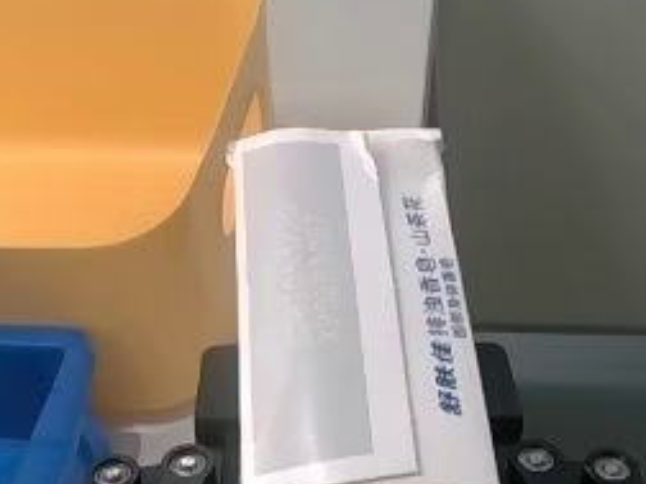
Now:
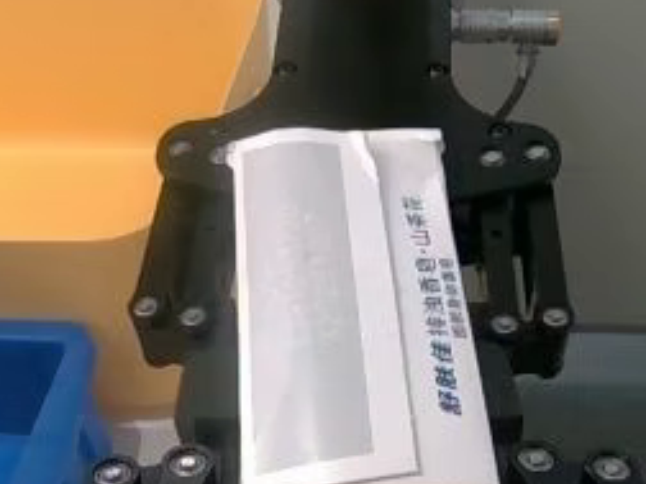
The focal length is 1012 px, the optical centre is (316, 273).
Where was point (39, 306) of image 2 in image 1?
[38, 311]
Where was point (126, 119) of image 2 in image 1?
[131, 123]
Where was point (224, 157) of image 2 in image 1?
moved
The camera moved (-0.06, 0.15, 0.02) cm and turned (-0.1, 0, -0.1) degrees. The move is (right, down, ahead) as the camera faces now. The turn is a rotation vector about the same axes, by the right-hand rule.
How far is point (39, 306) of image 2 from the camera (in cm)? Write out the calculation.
Match in image 1: (38, 311)
Lens distortion: small
Corrected for the turn = (38, 311) rotated by (0.1, 0, 0.1) degrees = (38, 309)
Shift in y = 309 - 306 = 3 px, too small to triangulate
Estimated depth ≈ 39.3 cm
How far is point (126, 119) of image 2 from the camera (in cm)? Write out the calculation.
Match in image 1: (131, 123)
Lens distortion: small
Corrected for the turn = (131, 123) rotated by (0.1, 0, 0.1) degrees = (131, 121)
Shift in x = 131 - 126 = 5 px, too small to triangulate
Estimated depth ≈ 53.7 cm
